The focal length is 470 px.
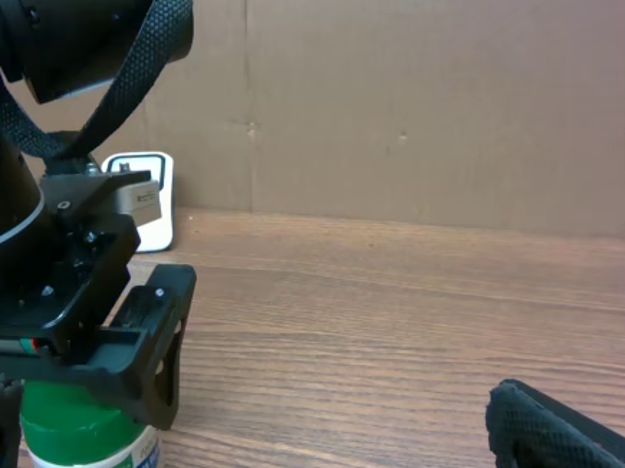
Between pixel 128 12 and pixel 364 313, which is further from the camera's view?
pixel 364 313

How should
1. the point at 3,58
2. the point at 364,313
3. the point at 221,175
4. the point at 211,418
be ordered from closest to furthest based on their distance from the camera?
the point at 3,58
the point at 211,418
the point at 364,313
the point at 221,175

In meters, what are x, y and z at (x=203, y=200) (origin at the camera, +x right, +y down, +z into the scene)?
(-0.158, -0.049, 0.659)

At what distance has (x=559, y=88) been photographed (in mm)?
540

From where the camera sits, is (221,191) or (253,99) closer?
(253,99)

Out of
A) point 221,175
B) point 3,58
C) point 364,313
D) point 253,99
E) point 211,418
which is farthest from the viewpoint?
point 221,175

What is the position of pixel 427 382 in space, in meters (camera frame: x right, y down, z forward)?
(0.086, 0.113, 0.365)

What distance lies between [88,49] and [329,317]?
335 mm

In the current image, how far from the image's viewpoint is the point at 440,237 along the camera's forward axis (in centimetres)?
59.2

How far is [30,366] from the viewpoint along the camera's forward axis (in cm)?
15.4

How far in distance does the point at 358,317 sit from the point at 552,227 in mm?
320

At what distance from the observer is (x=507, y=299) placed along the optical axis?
1.552 feet

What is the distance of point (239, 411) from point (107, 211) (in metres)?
0.187

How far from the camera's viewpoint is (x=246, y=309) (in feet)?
1.444

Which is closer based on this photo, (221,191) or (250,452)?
(250,452)

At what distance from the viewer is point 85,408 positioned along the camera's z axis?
0.206 meters

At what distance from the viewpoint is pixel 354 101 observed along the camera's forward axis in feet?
1.888

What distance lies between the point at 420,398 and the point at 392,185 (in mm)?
322

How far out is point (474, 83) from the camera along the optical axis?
1.804 ft

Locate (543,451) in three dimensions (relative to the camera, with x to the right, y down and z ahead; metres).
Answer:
(0.038, 0.036, 0.082)

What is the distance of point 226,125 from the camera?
608 millimetres

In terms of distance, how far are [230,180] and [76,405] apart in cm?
46.0

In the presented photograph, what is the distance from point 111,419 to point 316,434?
0.154 metres
